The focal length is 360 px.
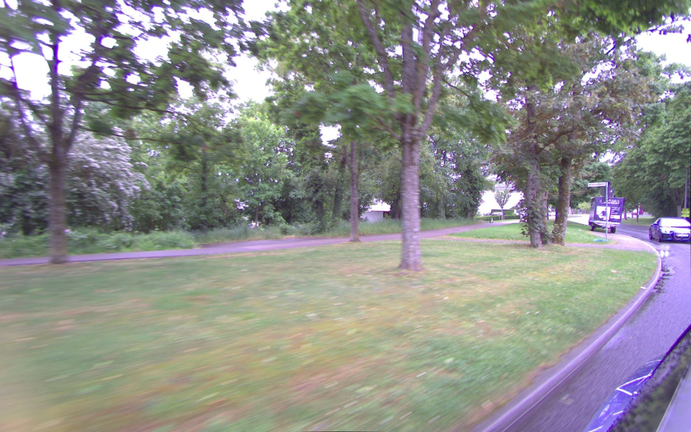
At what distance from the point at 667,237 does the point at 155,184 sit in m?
34.8

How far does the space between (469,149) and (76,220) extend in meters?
30.5

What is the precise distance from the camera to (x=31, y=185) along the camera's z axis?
54.0 ft

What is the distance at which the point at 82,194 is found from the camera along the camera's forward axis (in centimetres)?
1518

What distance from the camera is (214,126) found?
34.5ft

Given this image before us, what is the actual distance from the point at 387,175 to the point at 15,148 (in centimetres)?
2071

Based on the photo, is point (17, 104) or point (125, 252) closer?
point (17, 104)

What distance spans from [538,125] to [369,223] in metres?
12.0

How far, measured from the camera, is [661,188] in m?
48.7

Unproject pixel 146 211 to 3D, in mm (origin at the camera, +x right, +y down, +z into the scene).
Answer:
(-13008, -43, 23947)

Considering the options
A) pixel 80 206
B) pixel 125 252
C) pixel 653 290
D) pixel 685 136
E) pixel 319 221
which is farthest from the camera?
pixel 685 136

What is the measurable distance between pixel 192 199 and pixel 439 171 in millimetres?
19790

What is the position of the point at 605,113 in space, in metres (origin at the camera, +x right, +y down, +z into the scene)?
(8.51, -3.04, 11.51)

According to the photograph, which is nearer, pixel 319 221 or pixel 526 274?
pixel 526 274

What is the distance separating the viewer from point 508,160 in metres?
12.7

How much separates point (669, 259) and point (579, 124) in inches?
223

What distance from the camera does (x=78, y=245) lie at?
12.9m

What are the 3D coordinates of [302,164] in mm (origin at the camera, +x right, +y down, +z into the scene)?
(-2612, -3148, 24621)

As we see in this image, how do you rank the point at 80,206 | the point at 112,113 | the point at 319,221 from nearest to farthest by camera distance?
the point at 112,113 < the point at 80,206 < the point at 319,221

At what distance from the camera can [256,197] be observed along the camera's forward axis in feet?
106

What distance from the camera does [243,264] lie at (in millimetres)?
7680

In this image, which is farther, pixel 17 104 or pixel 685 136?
pixel 685 136

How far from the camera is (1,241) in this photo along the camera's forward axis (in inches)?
475
